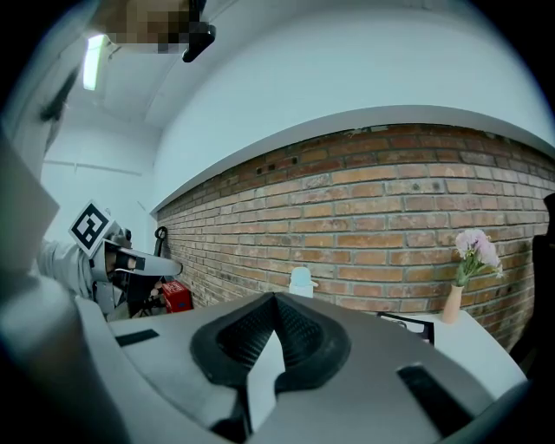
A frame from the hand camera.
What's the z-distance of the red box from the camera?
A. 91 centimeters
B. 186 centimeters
A. 91 centimeters
